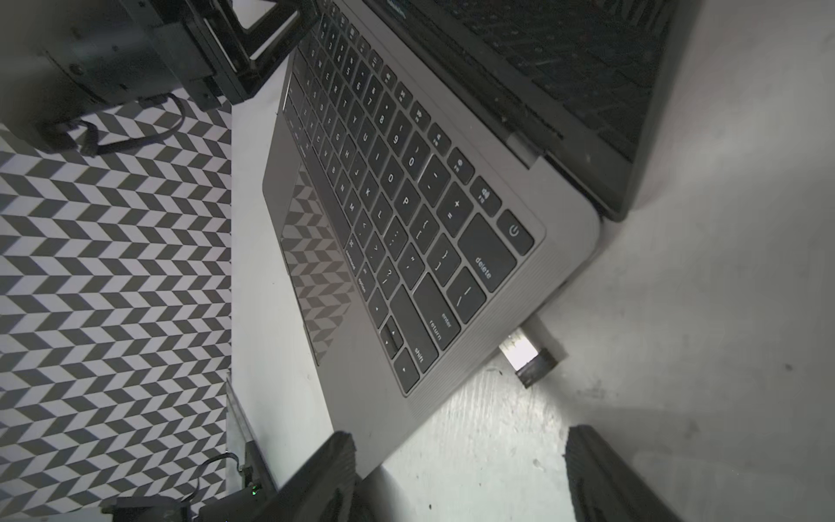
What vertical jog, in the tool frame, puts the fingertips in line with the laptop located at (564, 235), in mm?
Up by 56 mm
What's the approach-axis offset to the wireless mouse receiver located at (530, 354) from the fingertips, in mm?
18 mm
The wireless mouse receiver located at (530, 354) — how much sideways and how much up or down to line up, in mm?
Right by 36 mm and up by 16 mm
